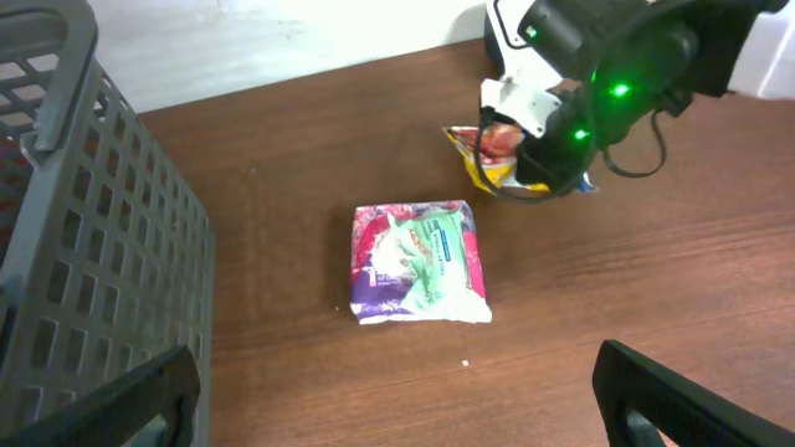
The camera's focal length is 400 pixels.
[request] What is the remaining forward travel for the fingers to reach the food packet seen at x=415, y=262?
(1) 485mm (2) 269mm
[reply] 2
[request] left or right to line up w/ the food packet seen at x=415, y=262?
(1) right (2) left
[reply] 1
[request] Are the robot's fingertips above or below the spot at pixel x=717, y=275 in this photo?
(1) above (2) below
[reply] 2
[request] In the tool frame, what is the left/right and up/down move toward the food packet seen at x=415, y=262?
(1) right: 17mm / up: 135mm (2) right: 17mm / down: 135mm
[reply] 2
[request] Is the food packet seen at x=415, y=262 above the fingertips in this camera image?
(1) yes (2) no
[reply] 1
